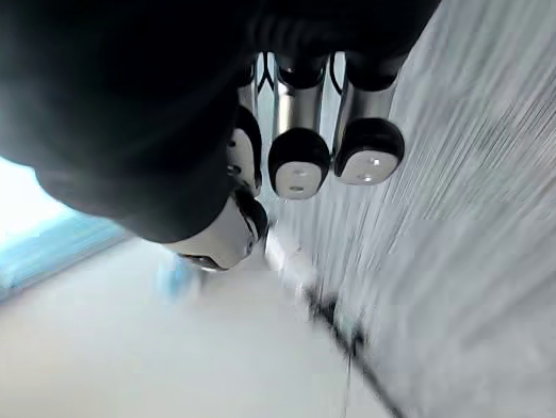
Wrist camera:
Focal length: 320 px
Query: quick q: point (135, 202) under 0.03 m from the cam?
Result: No.
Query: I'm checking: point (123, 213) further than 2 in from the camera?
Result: Yes.
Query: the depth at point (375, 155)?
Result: 109 mm.
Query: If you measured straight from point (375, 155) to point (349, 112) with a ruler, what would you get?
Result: 16 mm.
